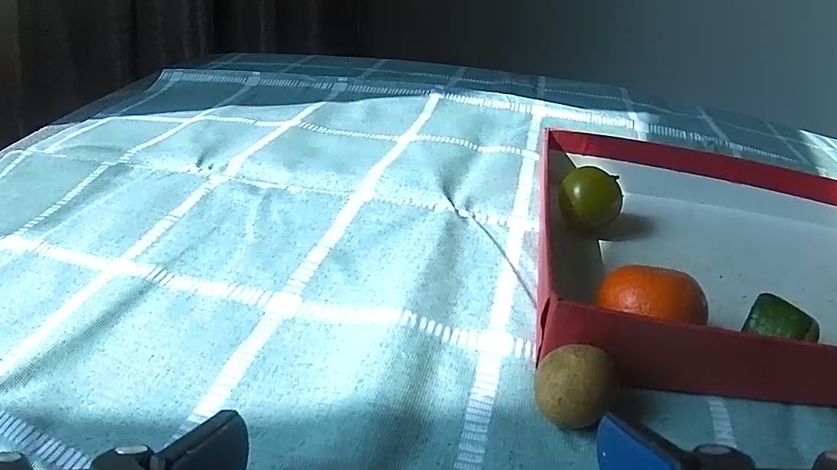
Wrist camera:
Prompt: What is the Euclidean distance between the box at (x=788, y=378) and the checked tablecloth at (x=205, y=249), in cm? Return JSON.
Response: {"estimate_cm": 26.4}

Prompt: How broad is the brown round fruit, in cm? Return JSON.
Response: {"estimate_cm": 2.6}

